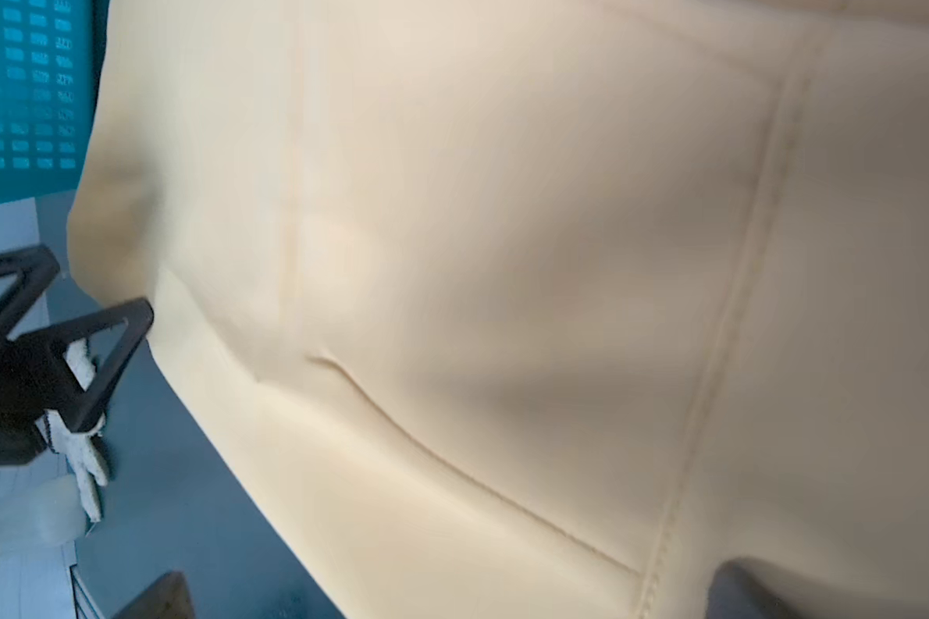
To avoid the cloth at (634,213), the gripper should sidestep left.
best vertical move in the frame to get closer to the cloth at (634,213): up
